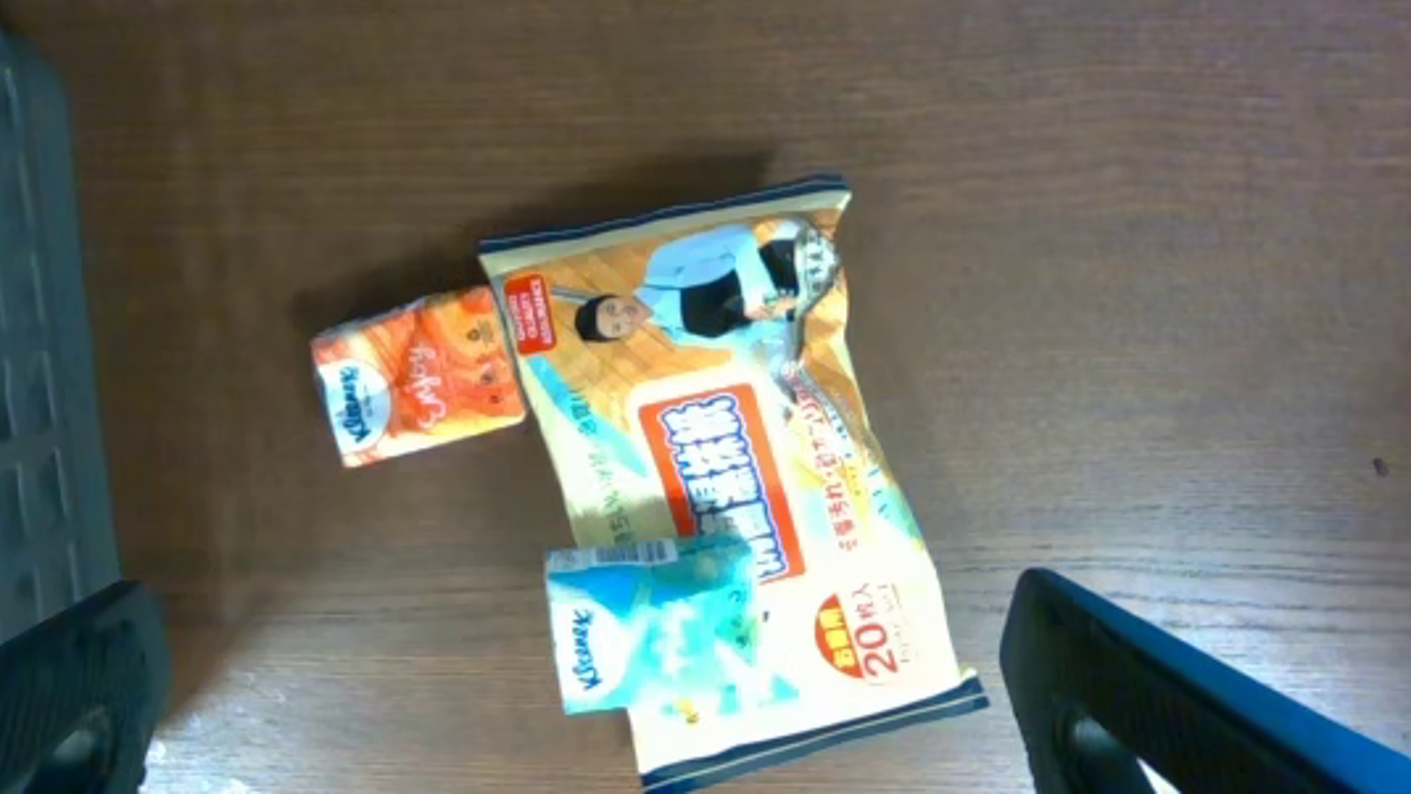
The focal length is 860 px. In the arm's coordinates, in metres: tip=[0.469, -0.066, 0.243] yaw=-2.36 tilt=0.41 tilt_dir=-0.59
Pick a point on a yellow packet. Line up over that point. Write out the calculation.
Yellow packet: at (673, 307)
Spot straight below the gripper: (636, 381)
Offset right in the image ≈ 0.013 m
Offset up in the image ≈ 0.027 m
Image right, in the arm's axes = (cos(yaw), sin(yaw)) = (cos(-2.36), sin(-2.36)) = (-0.710, -0.704)
Image up, in the arm's axes = (-sin(yaw), cos(yaw)) = (0.704, -0.710)
Move = offset right · image right + offset up · image up = 0.013 · (-0.710, -0.704) + 0.027 · (0.704, -0.710) = (0.010, -0.028) m
Goal = tip + move = (0.469, -0.066) + (0.010, -0.028) = (0.479, -0.094) m
Distance to move = √(0.010² + (-0.028)²) = 0.030 m
Lined up to begin with (within 0.02 m)? 0.030 ≥ 0.02, so no
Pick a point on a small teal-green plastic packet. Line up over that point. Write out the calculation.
Small teal-green plastic packet: at (650, 600)
Spot straight below the gripper: (636, 381)
Offset right in the image ≈ 0.007 m
Offset up in the image ≈ -0.073 m
Image right, in the arm's axes = (cos(yaw), sin(yaw)) = (cos(-2.36), sin(-2.36)) = (-0.710, -0.704)
Image up, in the arm's axes = (-sin(yaw), cos(yaw)) = (0.704, -0.710)
Move = offset right · image right + offset up · image up = 0.007 · (-0.710, -0.704) + (-0.073) · (0.704, -0.710) = (-0.056, 0.047) m
Goal = tip + move = (0.469, -0.066) + (-0.056, 0.047) = (0.413, -0.019) m
Distance to move = √((-0.056)² + 0.047²) = 0.073 m
Lined up to begin with (within 0.02 m)? 0.073 ≥ 0.02, so no
